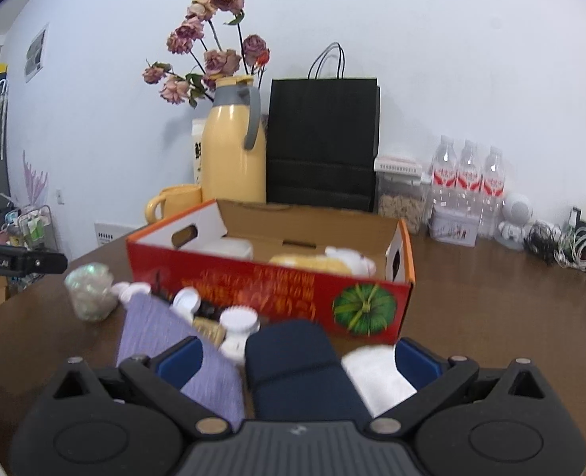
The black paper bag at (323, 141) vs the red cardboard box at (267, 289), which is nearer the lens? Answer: the red cardboard box
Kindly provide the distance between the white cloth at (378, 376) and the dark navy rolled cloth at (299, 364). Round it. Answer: 7 centimeters
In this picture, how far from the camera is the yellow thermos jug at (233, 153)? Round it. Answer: 56 centimeters
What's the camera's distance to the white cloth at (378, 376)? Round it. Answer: 21 centimeters
